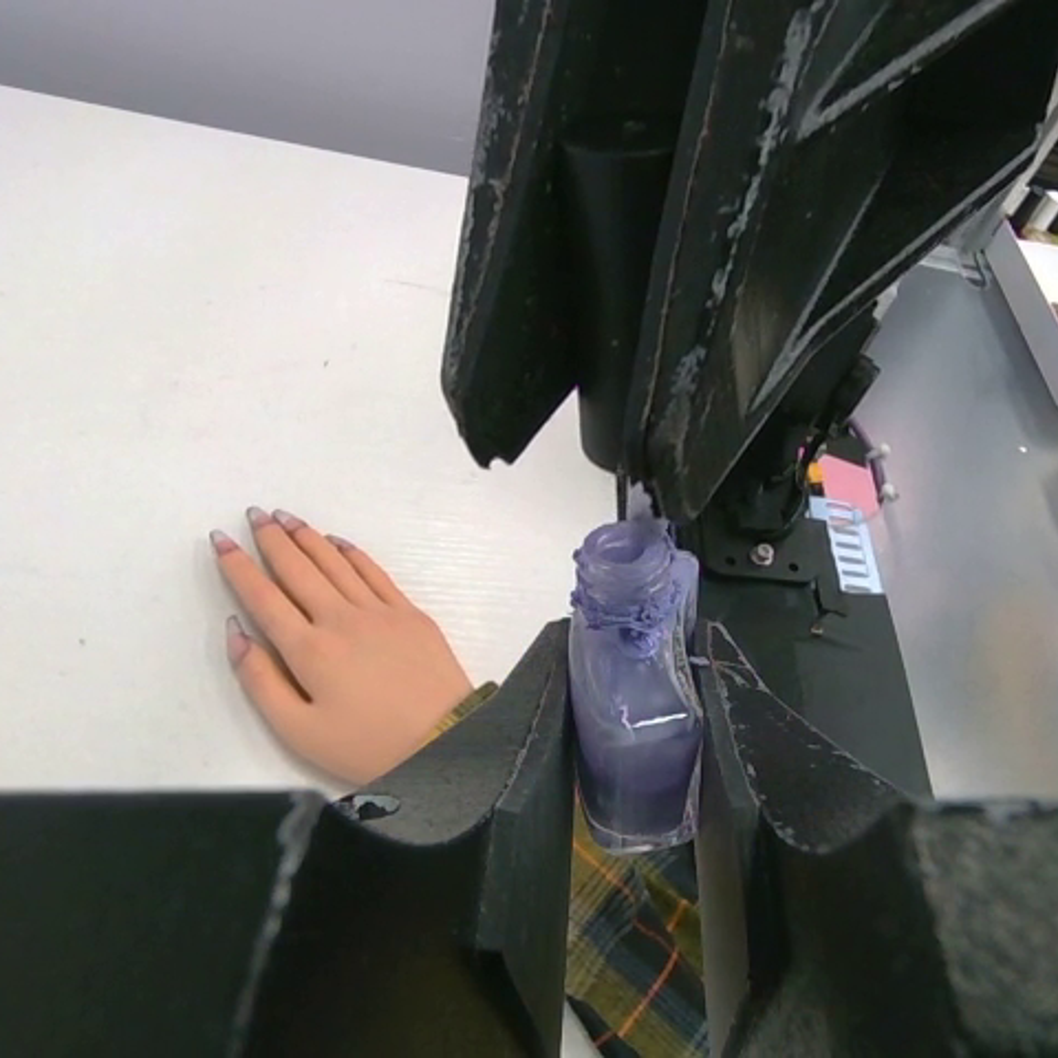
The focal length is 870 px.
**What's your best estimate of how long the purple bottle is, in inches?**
2 in

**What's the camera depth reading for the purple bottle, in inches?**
4 in

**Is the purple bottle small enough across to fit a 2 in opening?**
yes

